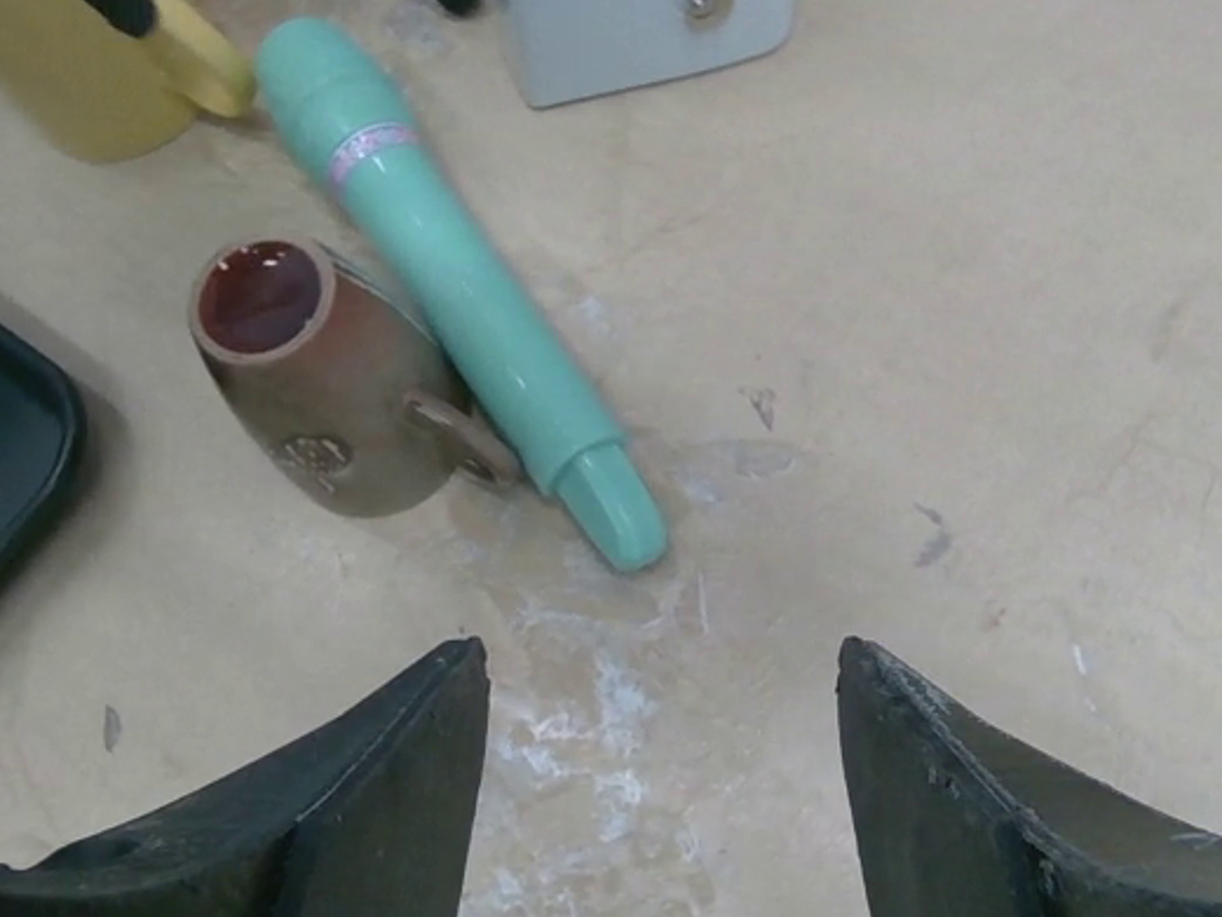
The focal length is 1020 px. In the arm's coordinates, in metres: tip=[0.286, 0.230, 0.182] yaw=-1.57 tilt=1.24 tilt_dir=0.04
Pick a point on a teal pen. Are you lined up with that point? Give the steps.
Teal pen: pixel (334, 97)
Where the gripper would land, going straight down: (721, 858)
Error right in the picture ≈ -0.123 m
Error up in the picture ≈ 0.241 m
Picture right, in the arm's axes = (cos(yaw), sin(yaw)) = (cos(-1.57), sin(-1.57)) = (0.001, -1.000)
Picture up, in the arm's axes = (-sin(yaw), cos(yaw)) = (1.000, 0.001)
Move = error right × picture right + error up × picture up = -0.123 × (0.001, -1.000) + 0.241 × (1.000, 0.001) = (0.241, 0.123) m
Goal = tip + move = (0.286, 0.230) + (0.241, 0.123) = (0.527, 0.353) m
Distance to move = √(0.241² + 0.123²) = 0.271 m
Lined up (within 0.02 m)? 0.271 ≥ 0.02, so no
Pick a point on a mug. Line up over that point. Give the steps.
Mug: pixel (334, 374)
Where the gripper would land, going straight down: (721, 858)
Error right in the picture ≈ -0.098 m
Error up in the picture ≈ 0.117 m
Picture right, in the arm's axes = (cos(yaw), sin(yaw)) = (cos(-1.57), sin(-1.57)) = (0.001, -1.000)
Picture up, in the arm's axes = (-sin(yaw), cos(yaw)) = (1.000, 0.001)
Move = error right × picture right + error up × picture up = -0.098 × (0.001, -1.000) + 0.117 × (1.000, 0.001) = (0.117, 0.098) m
Goal = tip + move = (0.286, 0.230) + (0.117, 0.098) = (0.403, 0.328) m
Distance to move = √(0.117² + 0.098²) = 0.153 m
Lined up before the move (within 0.02 m)? 0.153 ≥ 0.02, so no
